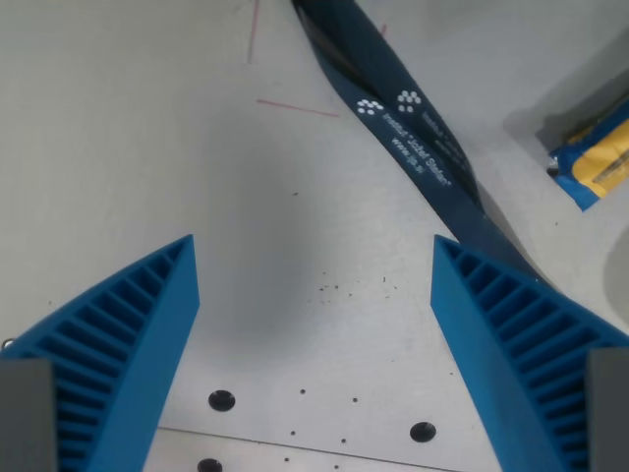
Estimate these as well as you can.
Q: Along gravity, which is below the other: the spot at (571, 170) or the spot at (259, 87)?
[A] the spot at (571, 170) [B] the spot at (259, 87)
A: B
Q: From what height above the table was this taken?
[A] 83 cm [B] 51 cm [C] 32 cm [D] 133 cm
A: C
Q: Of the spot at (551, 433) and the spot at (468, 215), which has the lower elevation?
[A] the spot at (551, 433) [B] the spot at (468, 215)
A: B
